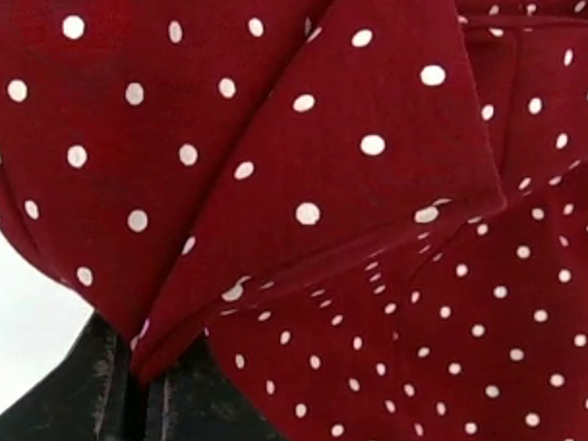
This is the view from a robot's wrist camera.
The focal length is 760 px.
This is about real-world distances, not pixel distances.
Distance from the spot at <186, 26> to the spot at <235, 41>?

0.009 m

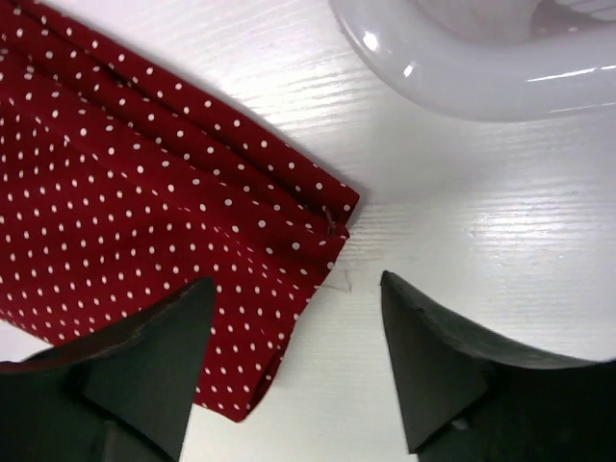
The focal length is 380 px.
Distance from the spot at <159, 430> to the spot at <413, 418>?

0.065 m

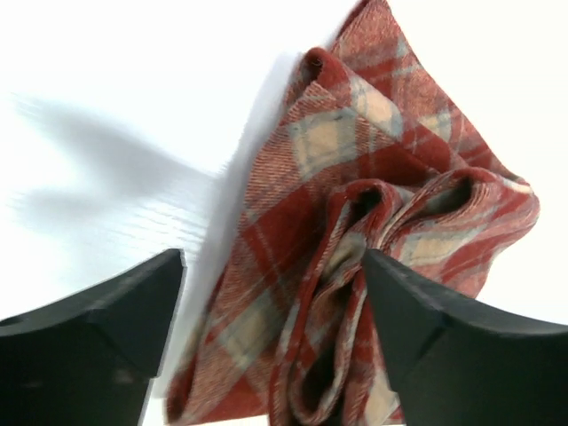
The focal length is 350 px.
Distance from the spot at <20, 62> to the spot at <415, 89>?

0.214 m

